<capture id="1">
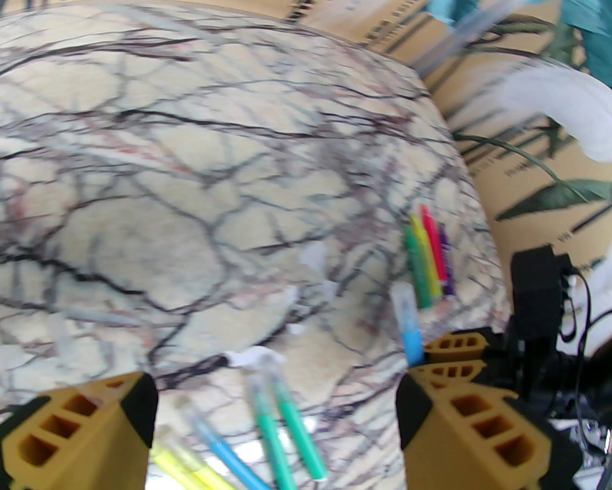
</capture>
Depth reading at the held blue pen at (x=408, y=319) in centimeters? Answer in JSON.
{"value_cm": 20.8}

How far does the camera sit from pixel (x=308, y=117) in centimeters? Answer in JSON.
{"value_cm": 37.4}

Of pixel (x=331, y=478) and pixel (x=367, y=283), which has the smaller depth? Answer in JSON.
{"value": "pixel (x=331, y=478)"}

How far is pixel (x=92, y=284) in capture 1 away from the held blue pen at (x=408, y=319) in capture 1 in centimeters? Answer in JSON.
{"value_cm": 22.8}

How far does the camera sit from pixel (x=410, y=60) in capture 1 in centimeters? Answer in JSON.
{"value_cm": 66.8}

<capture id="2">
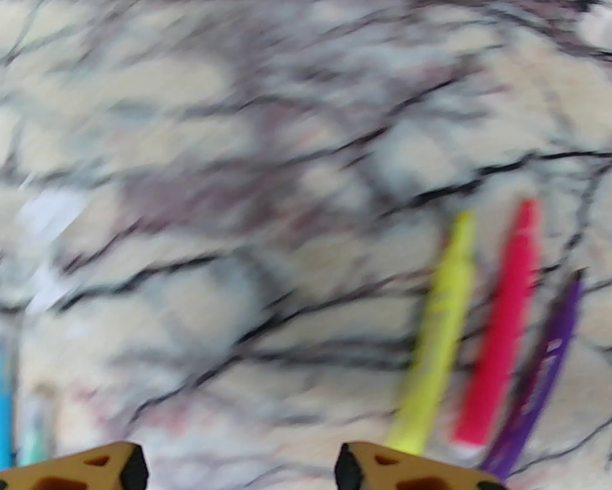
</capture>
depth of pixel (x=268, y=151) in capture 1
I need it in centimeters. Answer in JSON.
{"value_cm": 32.2}

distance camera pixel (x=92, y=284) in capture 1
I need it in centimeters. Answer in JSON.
{"value_cm": 20.0}

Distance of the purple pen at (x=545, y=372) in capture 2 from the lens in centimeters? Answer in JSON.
{"value_cm": 17.1}

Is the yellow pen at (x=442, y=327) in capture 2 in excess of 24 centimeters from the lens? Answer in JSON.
{"value": false}

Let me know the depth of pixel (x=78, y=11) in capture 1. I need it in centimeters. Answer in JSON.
{"value_cm": 24.9}

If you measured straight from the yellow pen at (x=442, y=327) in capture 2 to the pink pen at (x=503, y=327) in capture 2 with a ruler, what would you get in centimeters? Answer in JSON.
{"value_cm": 3.1}

